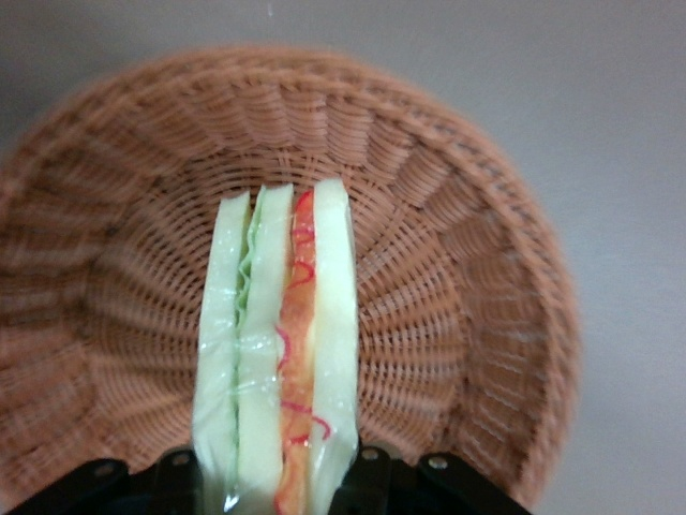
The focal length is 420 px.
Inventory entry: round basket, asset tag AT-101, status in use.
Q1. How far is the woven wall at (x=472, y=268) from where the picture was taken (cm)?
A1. Roughly 21.3cm.

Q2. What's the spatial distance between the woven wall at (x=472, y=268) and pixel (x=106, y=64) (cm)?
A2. Roughly 21.5cm.

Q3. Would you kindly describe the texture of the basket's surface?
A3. A woven, wicker-like texture

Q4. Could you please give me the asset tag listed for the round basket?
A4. The asset tag listed for the round basket is AT-101.

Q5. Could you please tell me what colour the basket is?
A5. The basket is a reddish brown.

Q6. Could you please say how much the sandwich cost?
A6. Can't tell from the photo

